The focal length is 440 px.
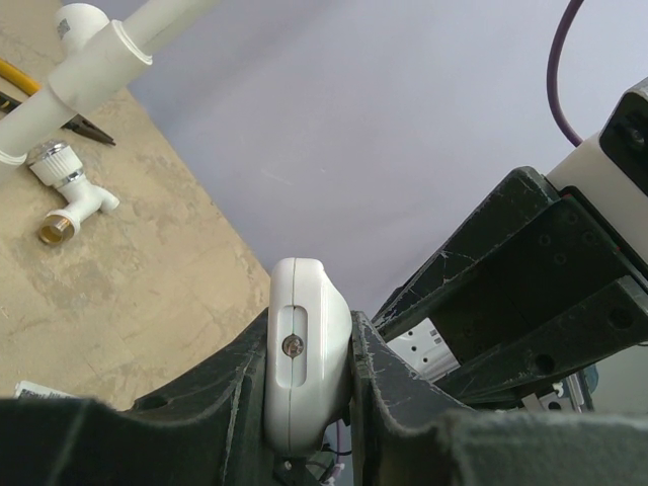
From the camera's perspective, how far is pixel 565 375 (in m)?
0.17

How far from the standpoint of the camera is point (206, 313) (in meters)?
0.52

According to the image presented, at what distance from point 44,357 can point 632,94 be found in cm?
37.3

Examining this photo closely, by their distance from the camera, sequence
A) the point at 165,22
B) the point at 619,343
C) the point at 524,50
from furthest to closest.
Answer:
the point at 524,50, the point at 165,22, the point at 619,343

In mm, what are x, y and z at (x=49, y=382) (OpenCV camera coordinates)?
(-192, 97, 307)

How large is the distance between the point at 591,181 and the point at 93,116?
1.832ft

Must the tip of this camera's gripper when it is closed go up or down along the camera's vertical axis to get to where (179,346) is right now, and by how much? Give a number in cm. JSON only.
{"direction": "down", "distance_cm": 8.1}

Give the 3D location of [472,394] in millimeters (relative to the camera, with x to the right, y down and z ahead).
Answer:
(60, 61, 171)

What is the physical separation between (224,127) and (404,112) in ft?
0.99

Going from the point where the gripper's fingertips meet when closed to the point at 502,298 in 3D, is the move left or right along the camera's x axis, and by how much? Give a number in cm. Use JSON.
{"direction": "right", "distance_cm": 8.4}

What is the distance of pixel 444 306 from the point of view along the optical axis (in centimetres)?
21.4

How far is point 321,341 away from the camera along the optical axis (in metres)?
0.10

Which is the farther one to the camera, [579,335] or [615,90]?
[615,90]

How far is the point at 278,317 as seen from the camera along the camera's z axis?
0.11 meters

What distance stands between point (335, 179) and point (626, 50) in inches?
20.13

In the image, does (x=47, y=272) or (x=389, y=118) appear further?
(x=389, y=118)

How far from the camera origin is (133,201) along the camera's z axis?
0.52 meters

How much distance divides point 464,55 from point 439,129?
11.8cm

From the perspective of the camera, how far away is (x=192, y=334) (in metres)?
0.48

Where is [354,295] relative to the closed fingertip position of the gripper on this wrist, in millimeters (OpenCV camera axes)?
(61, 73, 676)

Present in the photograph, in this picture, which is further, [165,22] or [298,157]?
[298,157]

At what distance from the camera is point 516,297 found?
0.19m

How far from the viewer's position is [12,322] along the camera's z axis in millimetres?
310

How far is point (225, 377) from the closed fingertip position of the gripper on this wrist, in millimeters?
64

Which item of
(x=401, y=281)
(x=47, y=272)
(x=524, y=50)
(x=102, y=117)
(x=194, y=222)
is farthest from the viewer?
(x=401, y=281)

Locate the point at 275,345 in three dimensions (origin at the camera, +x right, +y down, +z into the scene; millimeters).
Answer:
(-11, 25, 104)

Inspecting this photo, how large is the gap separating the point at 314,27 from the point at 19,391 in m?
0.61
